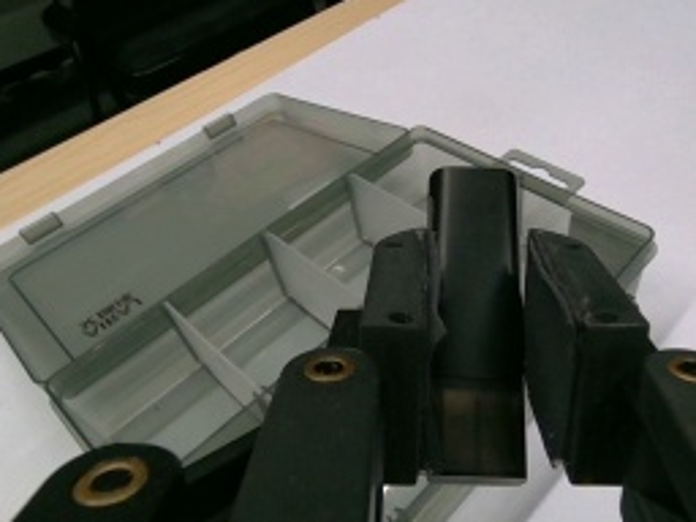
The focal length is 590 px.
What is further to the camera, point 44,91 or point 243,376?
point 44,91

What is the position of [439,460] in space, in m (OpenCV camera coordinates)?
(0.013, 0.029, 0.083)

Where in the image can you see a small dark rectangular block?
(477, 292)

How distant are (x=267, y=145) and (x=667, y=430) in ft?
1.078

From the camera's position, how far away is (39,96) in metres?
1.875

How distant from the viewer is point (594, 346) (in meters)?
0.071

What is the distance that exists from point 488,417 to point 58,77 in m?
2.111

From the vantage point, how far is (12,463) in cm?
24.9

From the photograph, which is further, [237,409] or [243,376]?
[237,409]

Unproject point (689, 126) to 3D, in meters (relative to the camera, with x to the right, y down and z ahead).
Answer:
(0.198, -0.079, 0.319)

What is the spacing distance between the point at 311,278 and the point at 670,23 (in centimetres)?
34.9

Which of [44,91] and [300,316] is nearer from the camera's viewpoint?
[300,316]

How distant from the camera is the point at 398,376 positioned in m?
0.075

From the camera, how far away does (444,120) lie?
363 millimetres

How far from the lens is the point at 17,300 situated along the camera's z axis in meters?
0.306

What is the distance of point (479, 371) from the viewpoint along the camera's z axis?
0.087 meters

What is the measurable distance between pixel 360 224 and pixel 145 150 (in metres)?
0.178

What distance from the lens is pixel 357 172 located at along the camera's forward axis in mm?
278
